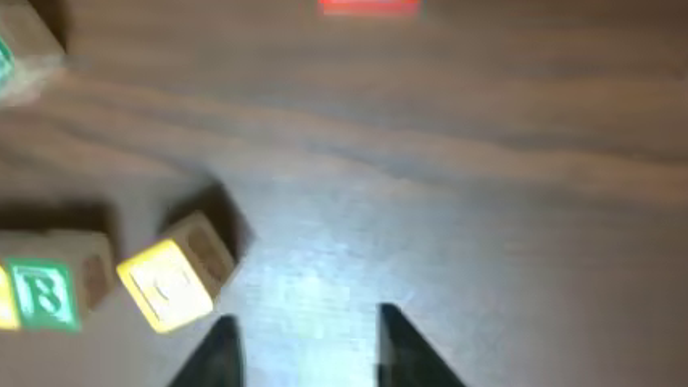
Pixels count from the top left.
**What depth would a depth sensor at the camera report for the loose yellow cube @ x=173, y=276? (in millimeters)**
about 197 mm

**What width must the gripper clear to close on the loose yellow cube @ x=173, y=276? (in millimeters)**
about 41 mm

